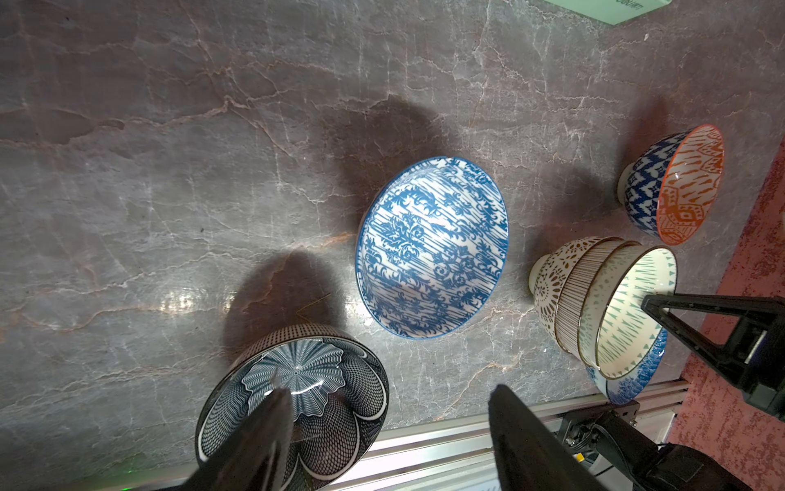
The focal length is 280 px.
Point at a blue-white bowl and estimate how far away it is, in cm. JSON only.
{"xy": [431, 237], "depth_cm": 23.3}
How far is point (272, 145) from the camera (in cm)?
18.0
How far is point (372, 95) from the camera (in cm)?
19.7
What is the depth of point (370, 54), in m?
0.19
